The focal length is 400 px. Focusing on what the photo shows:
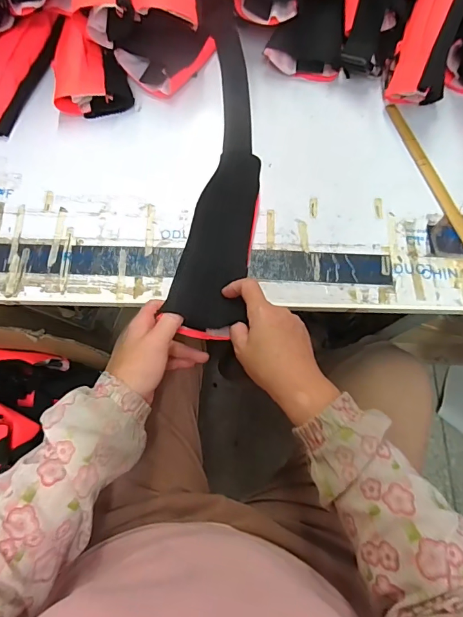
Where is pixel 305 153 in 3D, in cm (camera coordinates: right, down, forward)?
(9.7, -20.9, 53.8)

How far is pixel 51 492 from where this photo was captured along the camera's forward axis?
33.7 centimetres

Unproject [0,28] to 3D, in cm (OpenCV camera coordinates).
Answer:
(-30.3, -36.8, 48.9)

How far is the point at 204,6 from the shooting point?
53.2 centimetres

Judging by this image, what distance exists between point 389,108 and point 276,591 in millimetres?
574

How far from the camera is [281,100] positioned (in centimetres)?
55.4

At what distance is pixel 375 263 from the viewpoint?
503 millimetres

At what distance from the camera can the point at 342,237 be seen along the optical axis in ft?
1.672

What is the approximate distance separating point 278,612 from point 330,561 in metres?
0.208

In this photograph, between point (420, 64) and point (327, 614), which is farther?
point (420, 64)

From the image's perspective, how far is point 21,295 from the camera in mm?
471

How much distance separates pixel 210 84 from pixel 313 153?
0.182 meters

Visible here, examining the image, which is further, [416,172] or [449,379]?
[449,379]

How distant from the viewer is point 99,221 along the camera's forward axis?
0.503m

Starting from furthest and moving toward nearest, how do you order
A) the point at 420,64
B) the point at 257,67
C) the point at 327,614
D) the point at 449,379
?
the point at 449,379
the point at 257,67
the point at 420,64
the point at 327,614

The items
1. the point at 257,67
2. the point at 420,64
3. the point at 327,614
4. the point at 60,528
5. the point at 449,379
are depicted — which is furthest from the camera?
the point at 449,379

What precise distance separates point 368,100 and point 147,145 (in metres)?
0.313

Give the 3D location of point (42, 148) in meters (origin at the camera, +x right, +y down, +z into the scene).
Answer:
(-0.262, -0.222, 0.527)

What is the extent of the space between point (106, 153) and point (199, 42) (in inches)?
8.28

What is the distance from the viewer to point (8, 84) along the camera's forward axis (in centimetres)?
51.4

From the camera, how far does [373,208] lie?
0.521 metres

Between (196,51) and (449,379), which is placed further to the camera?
(449,379)

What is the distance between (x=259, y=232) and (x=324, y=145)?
0.154 meters
